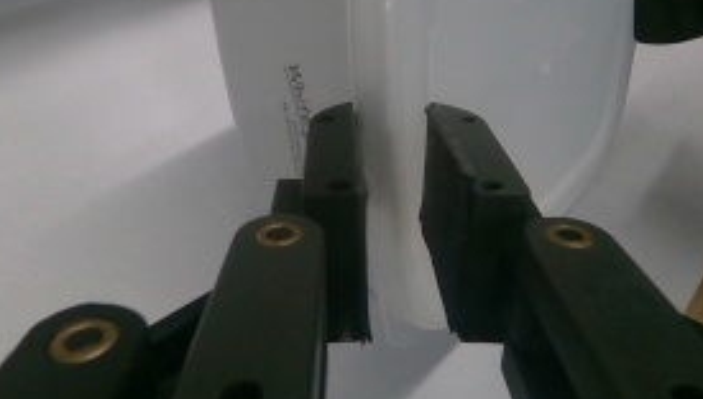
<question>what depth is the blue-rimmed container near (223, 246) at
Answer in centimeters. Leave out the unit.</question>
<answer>No blue-rimmed container in this image</answer>
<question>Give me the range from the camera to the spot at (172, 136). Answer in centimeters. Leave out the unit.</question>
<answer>17.9</answer>
